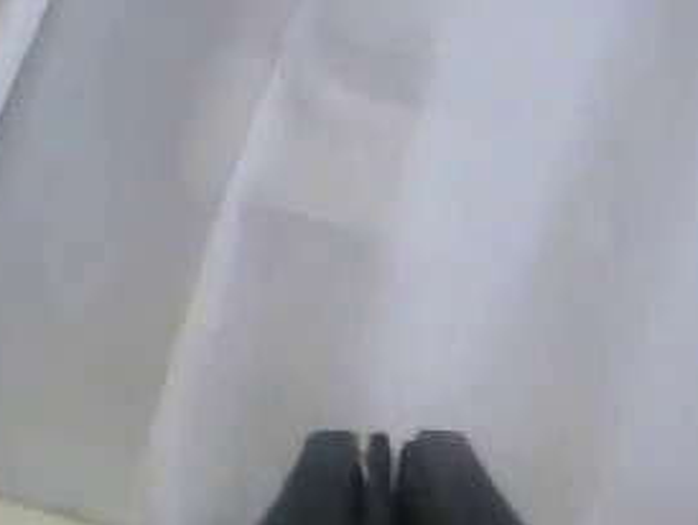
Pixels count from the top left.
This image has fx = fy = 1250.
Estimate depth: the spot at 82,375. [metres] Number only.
0.71
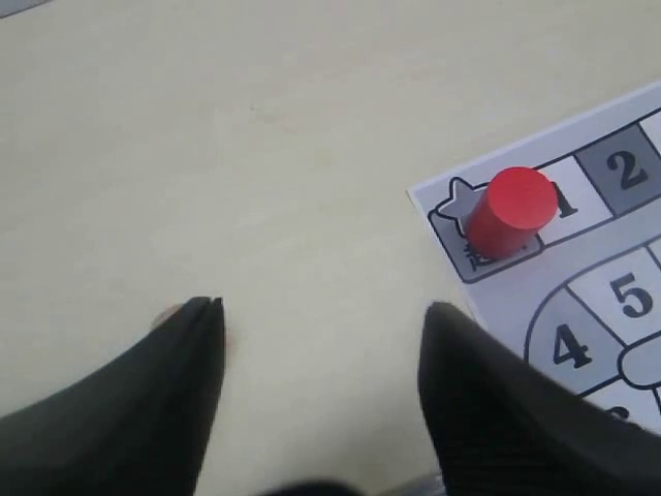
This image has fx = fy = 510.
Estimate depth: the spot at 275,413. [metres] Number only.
0.28
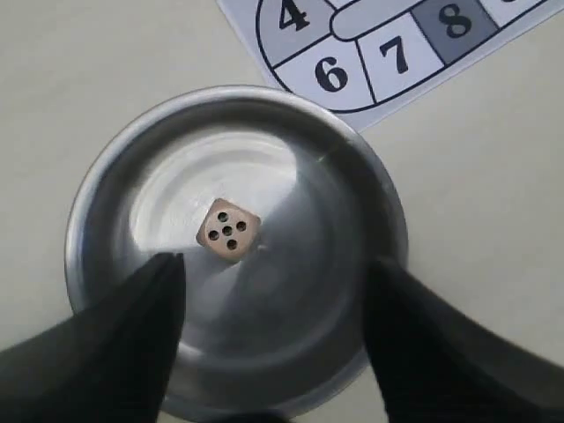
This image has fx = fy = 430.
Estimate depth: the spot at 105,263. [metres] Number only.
0.24
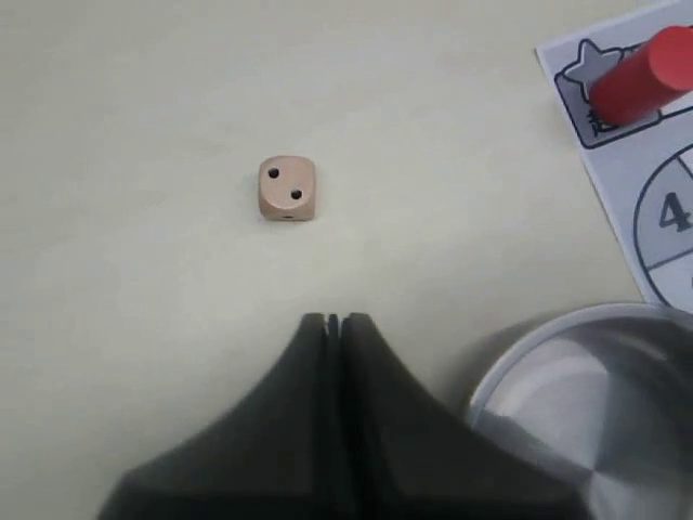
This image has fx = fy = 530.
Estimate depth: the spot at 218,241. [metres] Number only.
0.29
